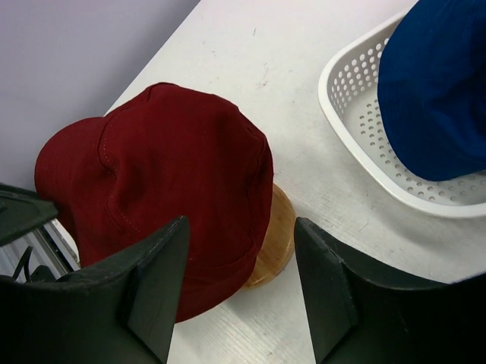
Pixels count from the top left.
the red hat located at (167, 167) depth (from camera) = 0.20 m.
left/right shift for the red hat located at (167, 167) = Left 0.05 m.
